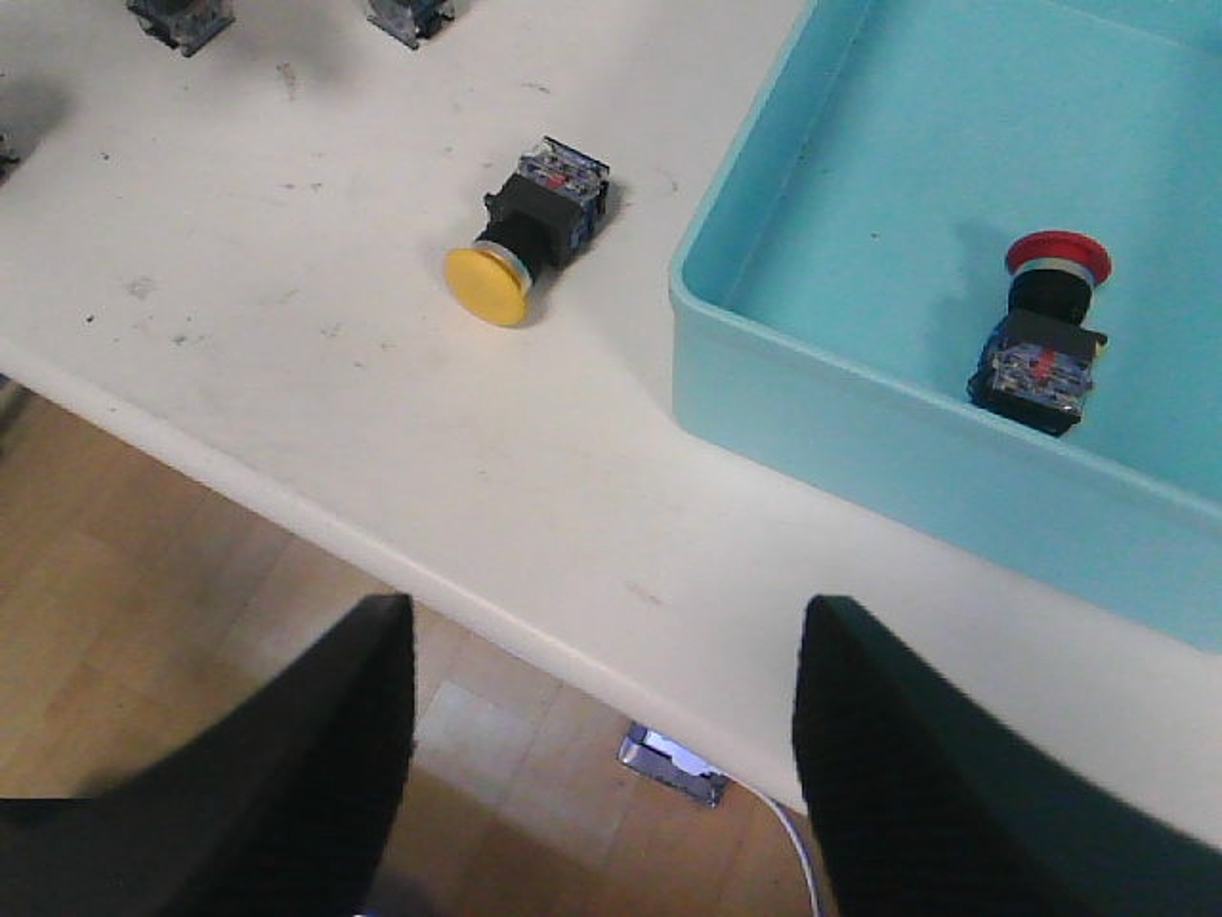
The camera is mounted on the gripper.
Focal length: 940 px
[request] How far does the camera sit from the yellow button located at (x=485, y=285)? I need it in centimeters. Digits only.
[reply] 37.1
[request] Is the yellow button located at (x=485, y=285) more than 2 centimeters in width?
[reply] yes
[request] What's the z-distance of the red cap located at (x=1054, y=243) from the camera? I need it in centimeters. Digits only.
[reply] 37.4
